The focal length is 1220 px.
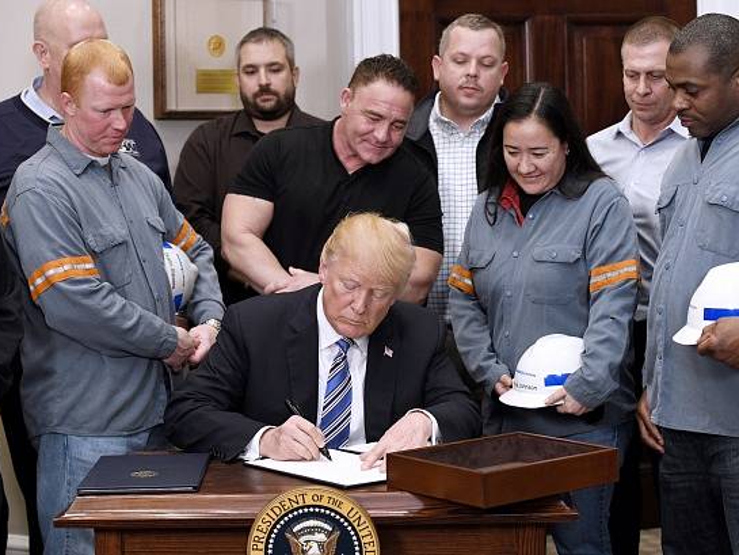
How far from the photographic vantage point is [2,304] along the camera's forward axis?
2850 mm

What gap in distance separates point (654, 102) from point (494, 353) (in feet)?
3.10

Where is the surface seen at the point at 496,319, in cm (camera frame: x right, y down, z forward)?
(32, 11, 309)

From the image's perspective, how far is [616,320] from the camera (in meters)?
2.92

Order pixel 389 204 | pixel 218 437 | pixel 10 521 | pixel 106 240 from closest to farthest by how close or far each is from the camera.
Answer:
pixel 218 437 → pixel 106 240 → pixel 389 204 → pixel 10 521

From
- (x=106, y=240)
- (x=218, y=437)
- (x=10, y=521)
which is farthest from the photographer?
(x=10, y=521)

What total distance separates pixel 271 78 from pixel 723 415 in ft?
6.47

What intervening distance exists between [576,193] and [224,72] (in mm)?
1750

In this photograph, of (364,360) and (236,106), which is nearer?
(364,360)

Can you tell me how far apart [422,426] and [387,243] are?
1.24ft

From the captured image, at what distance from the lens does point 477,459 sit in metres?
2.11

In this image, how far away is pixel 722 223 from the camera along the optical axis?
8.89 feet

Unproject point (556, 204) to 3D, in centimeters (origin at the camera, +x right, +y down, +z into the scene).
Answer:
(47, -18, 307)

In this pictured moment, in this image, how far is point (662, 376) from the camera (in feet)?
9.23

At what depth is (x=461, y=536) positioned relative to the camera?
6.55ft

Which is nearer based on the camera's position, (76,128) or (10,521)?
(76,128)

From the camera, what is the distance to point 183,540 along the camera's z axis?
1989 millimetres

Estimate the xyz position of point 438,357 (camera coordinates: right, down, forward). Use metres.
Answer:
(0.15, 0.18, 2.67)

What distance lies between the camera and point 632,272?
2981 millimetres

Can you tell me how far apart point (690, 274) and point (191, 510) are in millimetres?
1327

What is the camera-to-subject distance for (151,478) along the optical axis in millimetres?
2115

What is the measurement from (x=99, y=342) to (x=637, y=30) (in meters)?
1.80

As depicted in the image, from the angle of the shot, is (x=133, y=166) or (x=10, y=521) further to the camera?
(x=10, y=521)
